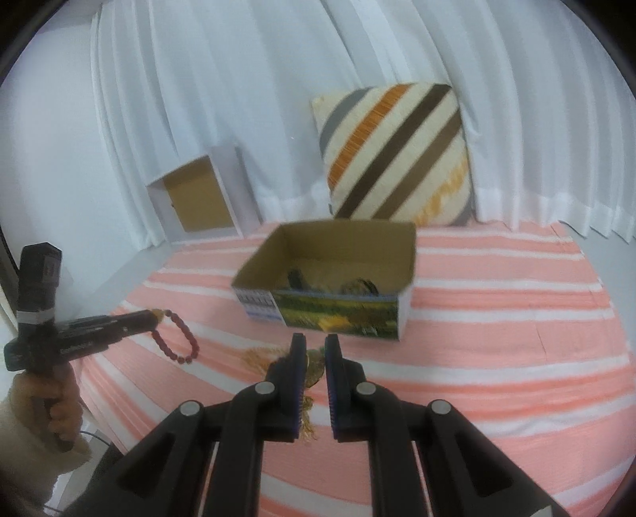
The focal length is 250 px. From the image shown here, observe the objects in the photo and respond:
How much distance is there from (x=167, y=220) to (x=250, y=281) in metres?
0.771

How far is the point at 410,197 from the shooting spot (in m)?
0.532

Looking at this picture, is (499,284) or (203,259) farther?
(203,259)

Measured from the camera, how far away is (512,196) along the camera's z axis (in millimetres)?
424

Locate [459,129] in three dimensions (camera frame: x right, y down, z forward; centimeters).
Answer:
(35.4, -35.3, 43.3)

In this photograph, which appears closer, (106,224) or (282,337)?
(282,337)

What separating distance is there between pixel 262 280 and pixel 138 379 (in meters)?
0.334

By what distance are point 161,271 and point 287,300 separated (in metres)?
0.636

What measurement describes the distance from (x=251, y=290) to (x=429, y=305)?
289 millimetres

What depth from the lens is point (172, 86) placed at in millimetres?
563

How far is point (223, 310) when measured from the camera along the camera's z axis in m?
0.484

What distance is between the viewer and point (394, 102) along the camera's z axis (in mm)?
457

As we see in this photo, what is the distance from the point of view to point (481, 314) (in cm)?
31.4

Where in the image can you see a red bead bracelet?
(177, 337)

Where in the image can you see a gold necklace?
[258, 354]

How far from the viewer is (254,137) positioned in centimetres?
64.5

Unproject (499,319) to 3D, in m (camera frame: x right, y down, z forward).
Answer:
(0.288, 0.069, 0.295)

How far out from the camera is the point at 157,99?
1.992ft

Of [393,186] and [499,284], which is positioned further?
[393,186]
